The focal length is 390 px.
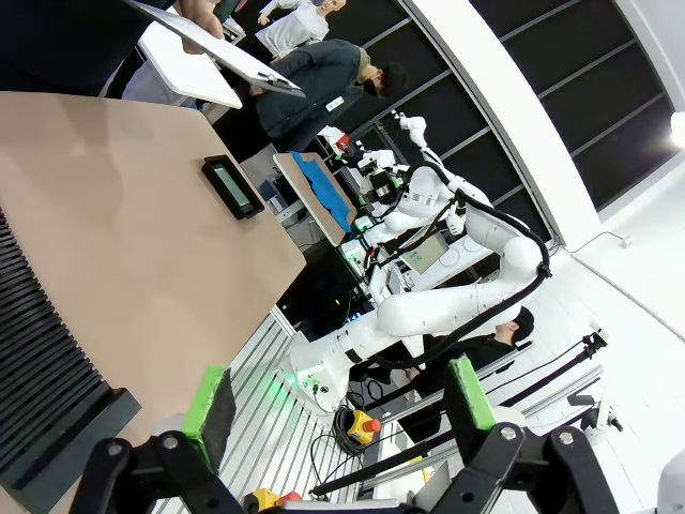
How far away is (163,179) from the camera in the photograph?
73.2 centimetres

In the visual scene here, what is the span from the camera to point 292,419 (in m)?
0.907

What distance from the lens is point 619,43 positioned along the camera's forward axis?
3641 mm

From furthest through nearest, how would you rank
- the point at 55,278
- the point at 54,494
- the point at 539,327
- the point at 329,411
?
the point at 539,327 > the point at 329,411 > the point at 55,278 > the point at 54,494

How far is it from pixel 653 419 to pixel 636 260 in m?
2.060

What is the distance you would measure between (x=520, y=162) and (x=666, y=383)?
323.0 centimetres

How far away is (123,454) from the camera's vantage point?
0.087 metres

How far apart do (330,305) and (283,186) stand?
30.55 inches

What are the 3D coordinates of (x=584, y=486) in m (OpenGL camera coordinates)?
(0.063, -0.058, -0.075)

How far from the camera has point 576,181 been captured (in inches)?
166.51

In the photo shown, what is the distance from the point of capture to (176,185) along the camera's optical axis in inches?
30.07

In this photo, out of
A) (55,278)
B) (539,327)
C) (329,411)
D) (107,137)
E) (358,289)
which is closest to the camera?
(55,278)

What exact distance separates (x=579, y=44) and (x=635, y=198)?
7.142 ft

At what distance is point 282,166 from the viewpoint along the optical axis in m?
2.009

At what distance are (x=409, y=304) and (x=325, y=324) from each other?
4.423ft

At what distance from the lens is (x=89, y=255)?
1.525 ft

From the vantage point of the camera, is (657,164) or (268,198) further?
(657,164)

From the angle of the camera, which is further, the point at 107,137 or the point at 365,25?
the point at 365,25

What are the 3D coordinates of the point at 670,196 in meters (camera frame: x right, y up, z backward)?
(4.064, 0.821, -3.511)

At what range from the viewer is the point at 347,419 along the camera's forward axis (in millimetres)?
1090

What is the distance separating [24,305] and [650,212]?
5302 mm

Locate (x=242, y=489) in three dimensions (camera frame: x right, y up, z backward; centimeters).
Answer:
(-19.1, -43.6, -64.1)

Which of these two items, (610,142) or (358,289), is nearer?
(358,289)
